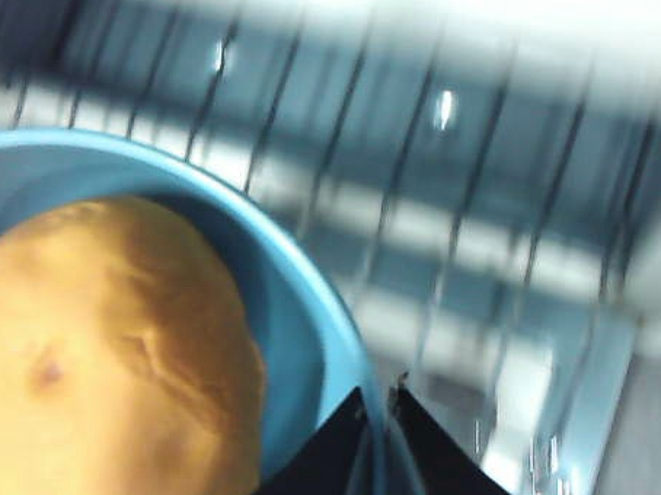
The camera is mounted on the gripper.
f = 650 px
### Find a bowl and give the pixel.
(x=315, y=319)

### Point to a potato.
(x=96, y=367)

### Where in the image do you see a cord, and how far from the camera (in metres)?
Cord not visible

